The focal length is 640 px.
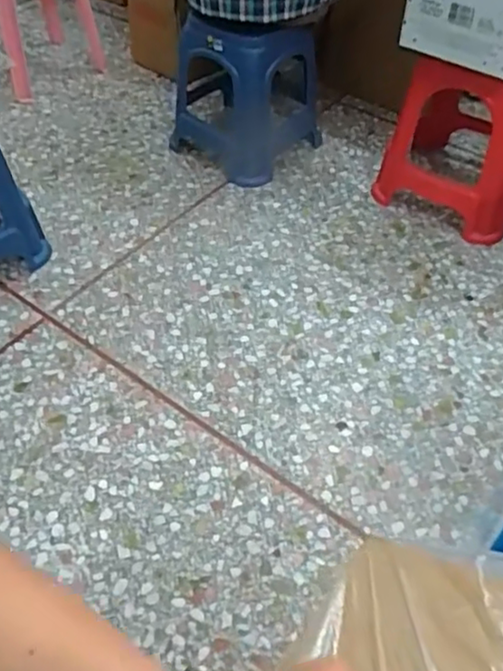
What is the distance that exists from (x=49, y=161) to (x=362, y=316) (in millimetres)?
1035

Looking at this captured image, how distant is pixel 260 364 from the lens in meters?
1.37

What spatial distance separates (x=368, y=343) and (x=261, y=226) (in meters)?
0.46

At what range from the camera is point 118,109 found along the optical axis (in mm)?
2063

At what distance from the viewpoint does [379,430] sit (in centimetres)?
128.3

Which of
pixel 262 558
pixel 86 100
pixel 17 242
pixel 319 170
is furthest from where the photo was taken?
pixel 86 100

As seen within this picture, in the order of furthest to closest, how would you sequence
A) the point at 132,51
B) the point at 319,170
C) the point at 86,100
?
the point at 132,51, the point at 86,100, the point at 319,170

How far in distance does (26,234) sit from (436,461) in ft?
3.32

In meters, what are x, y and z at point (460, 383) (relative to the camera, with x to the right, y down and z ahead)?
(0.442, 0.099, 1.362)

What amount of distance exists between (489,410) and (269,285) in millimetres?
564

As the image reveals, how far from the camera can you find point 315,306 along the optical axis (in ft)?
4.90

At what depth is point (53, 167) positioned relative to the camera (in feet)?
5.92

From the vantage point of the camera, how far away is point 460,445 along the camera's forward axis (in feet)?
4.15

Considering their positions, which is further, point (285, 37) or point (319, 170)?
point (319, 170)

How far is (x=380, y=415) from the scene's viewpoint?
4.293 feet

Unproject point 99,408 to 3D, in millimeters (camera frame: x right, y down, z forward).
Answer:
(-301, 142, 1299)

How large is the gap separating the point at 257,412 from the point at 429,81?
883 mm

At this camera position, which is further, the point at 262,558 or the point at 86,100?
the point at 86,100

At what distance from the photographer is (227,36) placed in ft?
5.03

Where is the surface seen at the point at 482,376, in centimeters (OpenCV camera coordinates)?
(49.5, 8.5, 137.4)

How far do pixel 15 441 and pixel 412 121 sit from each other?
3.952 ft

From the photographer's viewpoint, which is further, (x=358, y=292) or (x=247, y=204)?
(x=247, y=204)

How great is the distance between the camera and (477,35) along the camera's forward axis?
1234 mm
